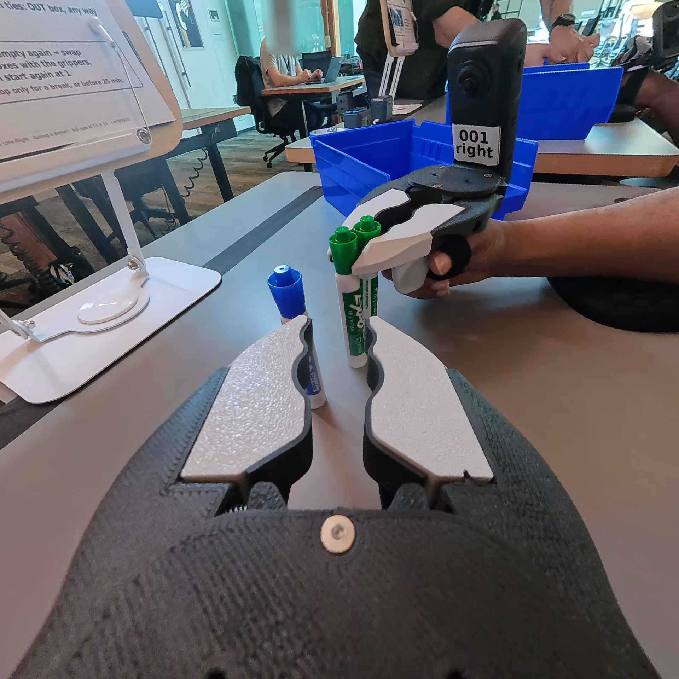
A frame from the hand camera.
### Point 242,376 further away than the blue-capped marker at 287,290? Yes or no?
no

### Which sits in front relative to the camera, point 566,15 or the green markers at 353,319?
the green markers at 353,319

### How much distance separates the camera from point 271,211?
approx. 539 millimeters

